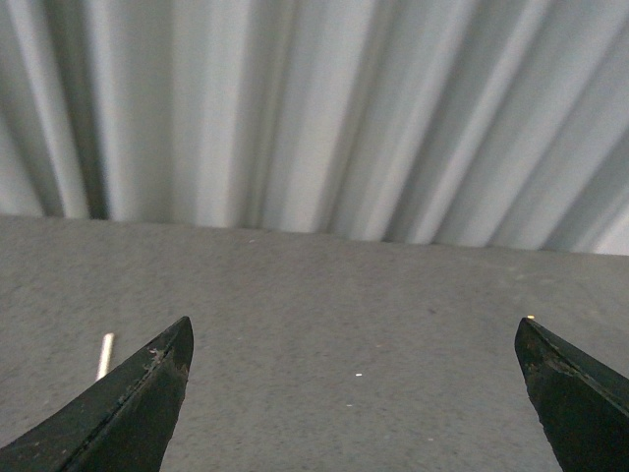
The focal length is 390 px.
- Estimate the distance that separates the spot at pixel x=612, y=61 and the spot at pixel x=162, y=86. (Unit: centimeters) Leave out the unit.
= 61.3
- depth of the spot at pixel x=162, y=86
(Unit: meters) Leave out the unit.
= 0.495
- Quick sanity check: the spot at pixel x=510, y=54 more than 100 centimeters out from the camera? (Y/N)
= N
